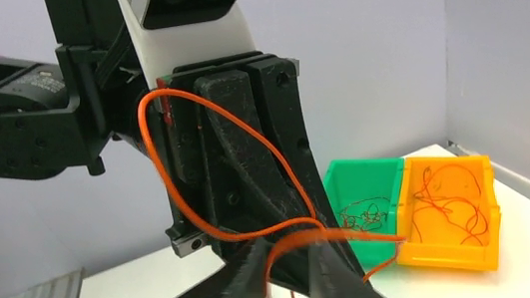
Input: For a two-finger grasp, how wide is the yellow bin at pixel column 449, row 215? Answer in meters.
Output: Close to 0.120 metres.
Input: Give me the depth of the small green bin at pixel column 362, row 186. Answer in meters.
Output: 0.649 metres or so.
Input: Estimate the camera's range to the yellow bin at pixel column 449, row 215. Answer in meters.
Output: It's roughly 0.594 metres from the lens.
